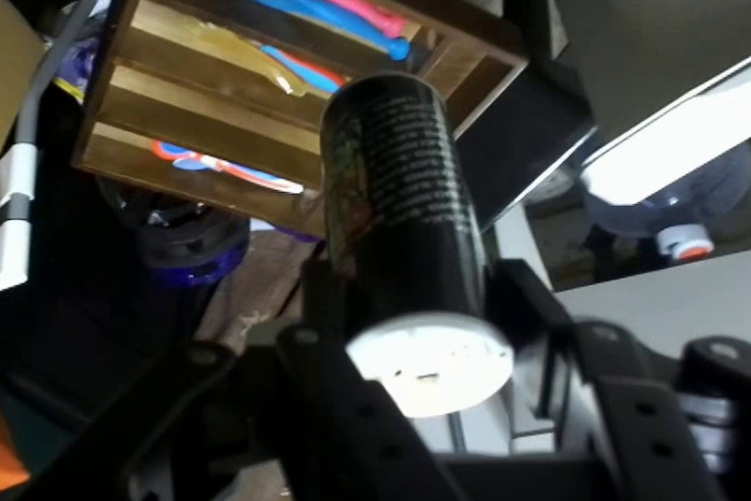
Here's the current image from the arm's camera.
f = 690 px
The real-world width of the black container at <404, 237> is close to 4 centimetres.
